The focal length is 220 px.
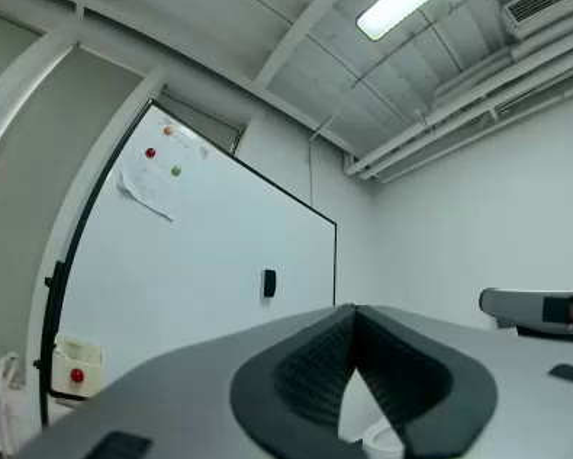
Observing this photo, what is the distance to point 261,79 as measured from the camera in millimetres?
1523

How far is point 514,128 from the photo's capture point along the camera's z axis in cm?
108.4

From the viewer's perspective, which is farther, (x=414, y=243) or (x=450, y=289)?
(x=414, y=243)

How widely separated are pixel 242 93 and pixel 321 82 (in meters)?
0.683

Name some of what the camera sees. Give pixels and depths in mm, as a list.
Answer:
- eraser [269,283]: 920 mm

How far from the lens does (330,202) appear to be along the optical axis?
1.958 m

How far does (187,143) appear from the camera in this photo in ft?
2.576

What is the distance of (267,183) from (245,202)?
6.61 inches

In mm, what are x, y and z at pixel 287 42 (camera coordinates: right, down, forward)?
(-70, -1253, 1217)

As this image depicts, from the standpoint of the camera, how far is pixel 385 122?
6.180 ft

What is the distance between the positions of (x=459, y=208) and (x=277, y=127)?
176.5cm

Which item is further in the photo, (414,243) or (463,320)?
(414,243)

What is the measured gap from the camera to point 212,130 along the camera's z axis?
5.875 ft

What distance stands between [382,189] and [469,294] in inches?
56.41

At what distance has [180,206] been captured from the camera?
74.5 cm

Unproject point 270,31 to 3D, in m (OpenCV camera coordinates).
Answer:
(-0.217, -1.439, 1.295)

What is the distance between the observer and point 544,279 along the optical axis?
78.9 centimetres

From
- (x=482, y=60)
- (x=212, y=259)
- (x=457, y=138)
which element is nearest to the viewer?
(x=212, y=259)
